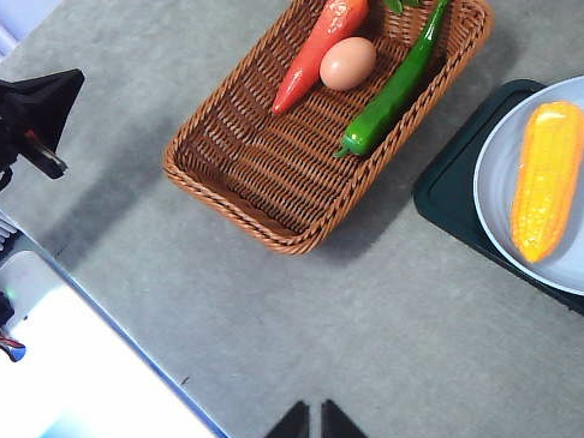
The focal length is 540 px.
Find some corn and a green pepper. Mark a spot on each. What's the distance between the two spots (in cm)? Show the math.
Corn: pixel (555, 132), depth ~ 42.5 cm
Green pepper: pixel (365, 132), depth ~ 47.7 cm
Offset in the image plane ~ 14.3 cm
Depth offset = 47.7 - 42.5 = 5.2 cm
Distance = sqrt(offset in the image plane**2 + depth offset**2) = sqrt(14.3**2 + 5.2**2) = 15.2 cm
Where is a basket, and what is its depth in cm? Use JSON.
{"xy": [263, 168], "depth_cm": 53.9}
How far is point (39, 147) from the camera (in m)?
0.458
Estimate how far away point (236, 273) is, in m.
0.513
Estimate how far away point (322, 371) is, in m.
0.454
